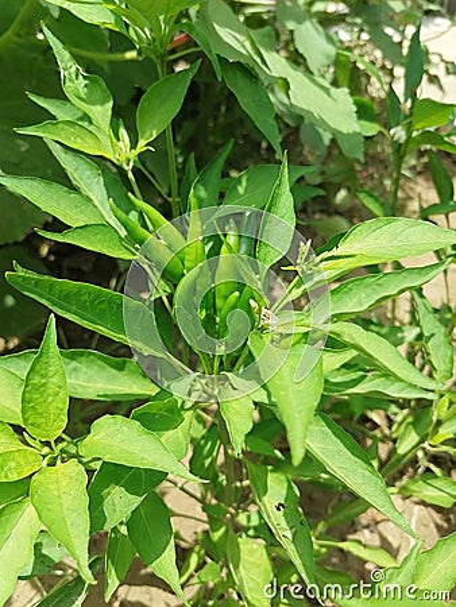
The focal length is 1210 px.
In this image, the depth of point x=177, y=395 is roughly 0.57 m.
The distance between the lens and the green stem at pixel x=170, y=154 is 0.63 m.
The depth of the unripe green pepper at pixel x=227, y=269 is 0.55 m.
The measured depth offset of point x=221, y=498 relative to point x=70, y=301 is 0.14 m.
